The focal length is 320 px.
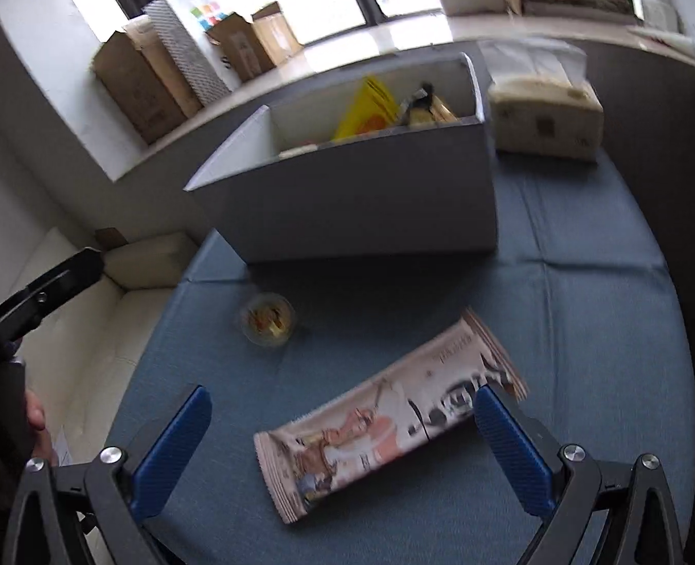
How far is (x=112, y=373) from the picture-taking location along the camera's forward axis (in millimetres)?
786

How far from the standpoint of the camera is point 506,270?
23.3cm

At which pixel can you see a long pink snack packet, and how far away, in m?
[386,419], 0.176 m

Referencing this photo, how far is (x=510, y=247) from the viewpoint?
0.245 m

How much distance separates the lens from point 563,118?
0.248 meters

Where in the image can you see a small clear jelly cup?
[267, 319]

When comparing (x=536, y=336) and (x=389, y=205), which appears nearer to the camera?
(x=536, y=336)

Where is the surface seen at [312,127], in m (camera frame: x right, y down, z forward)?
(-0.049, -0.221, 0.412)

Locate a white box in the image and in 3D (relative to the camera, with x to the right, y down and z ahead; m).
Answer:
(360,208), at (0.011, -0.061, 0.254)

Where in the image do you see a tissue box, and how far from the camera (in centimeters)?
(546, 115), 25.8 centimeters

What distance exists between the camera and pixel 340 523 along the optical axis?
0.160 meters

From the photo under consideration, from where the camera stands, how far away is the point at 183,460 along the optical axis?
0.076 meters

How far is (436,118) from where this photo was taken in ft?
0.787

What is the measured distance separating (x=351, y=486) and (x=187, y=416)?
0.460 feet

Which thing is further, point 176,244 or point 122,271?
point 122,271

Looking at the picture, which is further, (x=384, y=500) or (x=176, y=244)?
(x=176, y=244)

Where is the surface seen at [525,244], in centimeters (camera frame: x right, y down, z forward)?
(15.3, -3.4, 24.1)

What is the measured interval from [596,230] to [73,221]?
157.6 centimetres

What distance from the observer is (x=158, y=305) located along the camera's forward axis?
35.57 inches

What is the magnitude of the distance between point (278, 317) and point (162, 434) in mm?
200

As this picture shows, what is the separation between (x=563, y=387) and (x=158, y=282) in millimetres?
1124

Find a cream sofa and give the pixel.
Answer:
[104,311]
